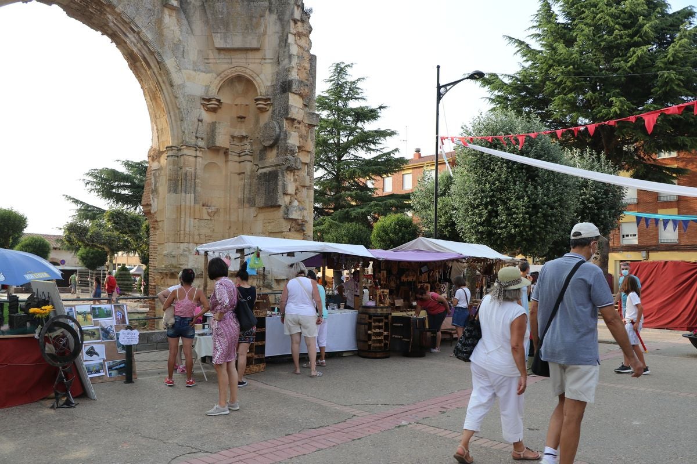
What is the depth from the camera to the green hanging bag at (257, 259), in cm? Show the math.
Opposite edges: (257, 249), (257, 269)
True span parallel to the image plane ~ 34.3 cm
Apparent span = 269 - 249 = 20 px
Focal length ~ 570 px
Distance = focal length * true span / apparent span = 570 * 34.3 / 20 = 977.5 cm
